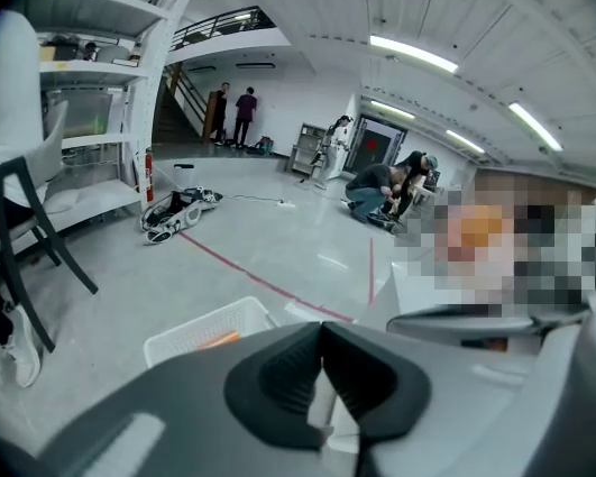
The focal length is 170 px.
(1) The surface at <303, 122> is less than 2 meters from camera, true?
A. No
B. Yes
Solution: A.
(2) How far off is the surface at <250, 179> from the surface at <303, 122>?
A. 1.54 meters
B. 2.34 meters
Solution: B.
(3) please estimate depth for the surface at <175, 126>
A. 5.88 meters
B. 0.84 meters
C. 3.08 meters
D. 1.61 meters
Solution: C.
(4) The surface at <201, 220> and the surface at <290, 116>: which one is nearer to the camera?
A. the surface at <201, 220>
B. the surface at <290, 116>
Solution: A.
(5) Which one is more in the foreground, the surface at <173, 131> or the surface at <250, 179>?
A. the surface at <250, 179>
B. the surface at <173, 131>
Solution: A.
